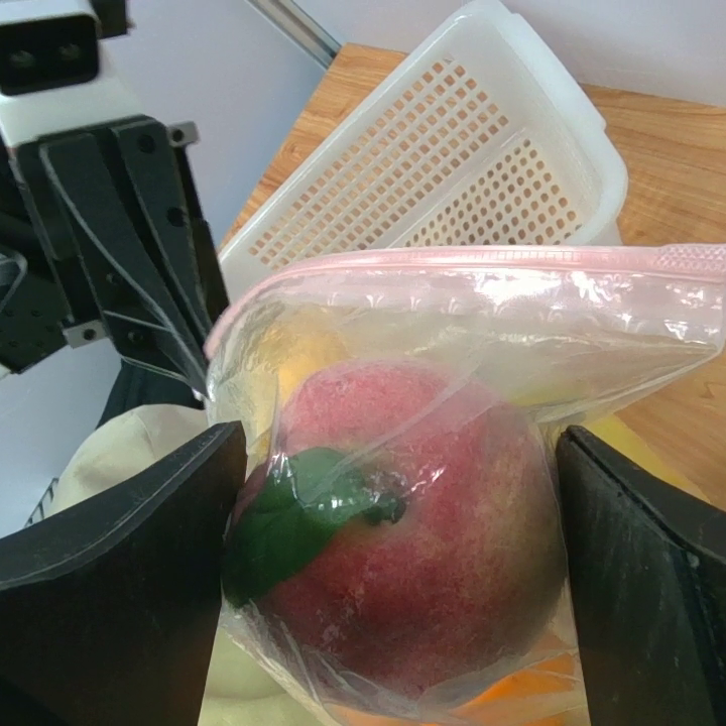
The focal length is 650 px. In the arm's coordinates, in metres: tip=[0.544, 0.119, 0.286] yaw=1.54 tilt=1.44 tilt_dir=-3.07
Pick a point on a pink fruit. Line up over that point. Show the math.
Pink fruit: at (425, 530)
Spot straight below the gripper: (721, 598)
Error right in the picture ≈ 0.021 m, after correcting for the viewing angle (in raw pixels, the point is left of the landing spot)
Error up in the picture ≈ -0.028 m, after correcting for the viewing angle (in raw pixels, the point is above the landing spot)
Picture right, in the arm's axes = (cos(yaw), sin(yaw)) = (cos(1.54), sin(1.54)) = (0.031, 1.000)
Picture up, in the arm's axes = (-sin(yaw), cos(yaw)) = (-1.000, 0.031)
Move = error right · picture right + error up · picture up = 0.021 · (0.031, 1.000) + (-0.028) · (-1.000, 0.031) = (0.029, 0.020) m
New position = tip + move = (0.544, 0.119) + (0.029, 0.020) = (0.573, 0.139) m
Length of the move = √(0.029² + 0.020²) = 0.035 m
Already lined up (within 0.02 m)? 0.035 ≥ 0.02, so no
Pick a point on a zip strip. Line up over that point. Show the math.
Zip strip: at (486, 261)
Spot straight below the gripper: (721, 598)
Error right in the picture ≈ 0.034 m, after correcting for the viewing angle (in raw pixels, the point is left of the landing spot)
Error up in the picture ≈ 0.028 m
Picture right, in the arm's axes = (cos(yaw), sin(yaw)) = (cos(1.54), sin(1.54)) = (0.031, 1.000)
Picture up, in the arm's axes = (-sin(yaw), cos(yaw)) = (-1.000, 0.031)
Move = error right · picture right + error up · picture up = 0.034 · (0.031, 1.000) + 0.028 · (-1.000, 0.031) = (-0.027, 0.035) m
New position = tip + move = (0.544, 0.119) + (-0.027, 0.035) = (0.517, 0.154) m
Length of the move = √((-0.027)² + 0.035²) = 0.044 m
Already lined up (within 0.02 m)? 0.044 ≥ 0.02, so no
